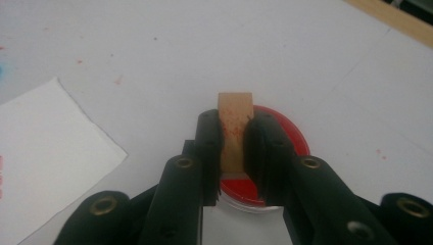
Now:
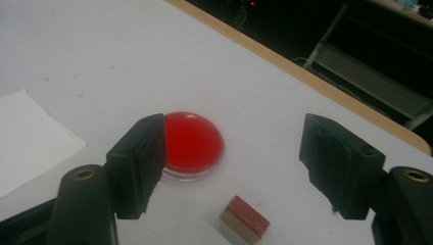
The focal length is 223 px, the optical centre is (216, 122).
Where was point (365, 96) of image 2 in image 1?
out of view
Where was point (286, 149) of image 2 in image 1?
[400, 158]
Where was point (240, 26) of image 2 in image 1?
out of view
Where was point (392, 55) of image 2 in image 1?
out of view
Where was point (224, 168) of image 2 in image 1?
hidden
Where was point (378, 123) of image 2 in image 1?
out of view
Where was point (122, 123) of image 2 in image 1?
[169, 121]
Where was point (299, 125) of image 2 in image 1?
[419, 116]
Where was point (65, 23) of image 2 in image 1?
out of view
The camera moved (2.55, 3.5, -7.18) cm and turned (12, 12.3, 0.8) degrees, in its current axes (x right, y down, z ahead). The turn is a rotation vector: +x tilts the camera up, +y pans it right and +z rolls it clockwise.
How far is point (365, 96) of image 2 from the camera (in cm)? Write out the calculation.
Match in image 1: out of view, so can't triangulate
Depth ≈ 149.4 cm
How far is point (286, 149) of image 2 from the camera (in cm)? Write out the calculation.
Match in image 1: (400, 158)
Lens distortion: small
Without the rotation = (400, 158) rotated by (-12, -12.3, -0.8) degrees = (338, 198)
Disparity in x = 338 − 286 = 52 px
Pixels from centre = 338 − 216 = 122 px
Depth = (focal length × move right − pixels from centre × move ahead) / disparity = (223 × 2.55 − 122 × (-7.18)) / 52 = (568.65 − (-875.96)) / 52 = 1444.61 / 52 = 27.8 cm
